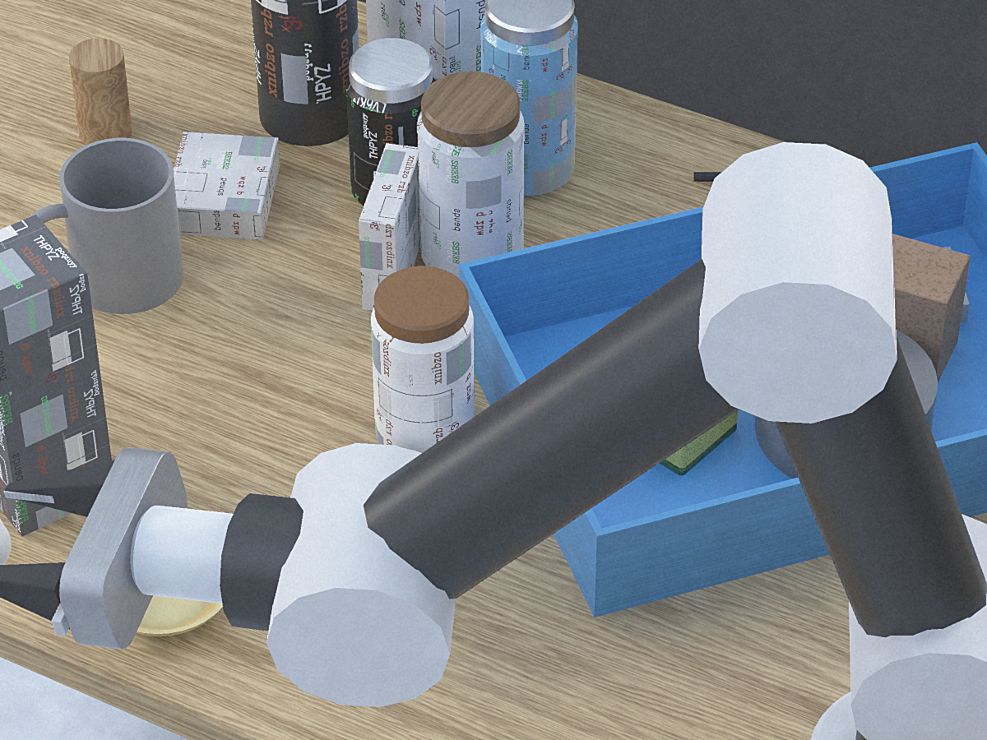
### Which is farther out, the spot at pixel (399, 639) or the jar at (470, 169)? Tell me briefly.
The jar at (470, 169) is deeper.

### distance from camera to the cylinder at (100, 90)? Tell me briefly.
2.15 meters from the camera.

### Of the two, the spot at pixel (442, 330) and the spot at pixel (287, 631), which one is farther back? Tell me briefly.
Farther: the spot at pixel (442, 330)

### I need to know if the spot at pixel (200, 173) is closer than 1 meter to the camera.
no

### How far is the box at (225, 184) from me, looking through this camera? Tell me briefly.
It's about 2.12 meters away.

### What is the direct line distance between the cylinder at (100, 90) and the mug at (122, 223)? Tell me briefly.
Roughly 0.18 meters in a straight line.

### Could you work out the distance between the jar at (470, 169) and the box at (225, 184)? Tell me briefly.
Around 0.21 meters.

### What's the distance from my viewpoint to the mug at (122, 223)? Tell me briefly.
I'd estimate 2.00 meters.

